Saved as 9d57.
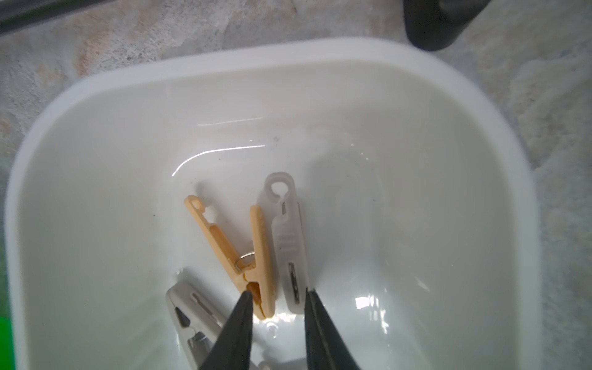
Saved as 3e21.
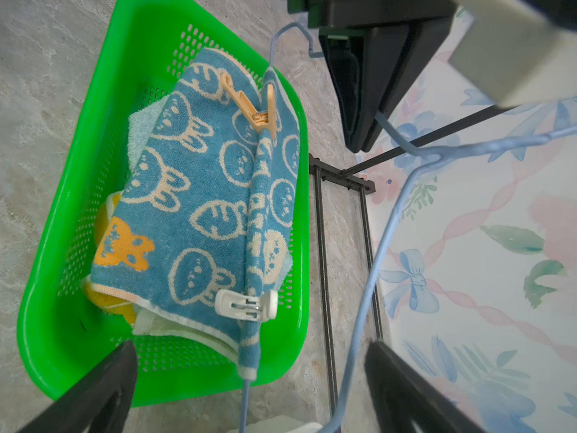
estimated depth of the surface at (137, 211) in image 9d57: 11 cm.
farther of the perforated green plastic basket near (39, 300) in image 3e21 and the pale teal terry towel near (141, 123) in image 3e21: The pale teal terry towel.
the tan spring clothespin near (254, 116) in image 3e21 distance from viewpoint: 22 cm.
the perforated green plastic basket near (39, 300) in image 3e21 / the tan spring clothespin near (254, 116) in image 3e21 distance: 20 cm.
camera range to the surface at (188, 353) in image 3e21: 22 cm.
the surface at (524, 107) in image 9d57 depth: 11 cm.
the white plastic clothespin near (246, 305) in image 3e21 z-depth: 15 cm.
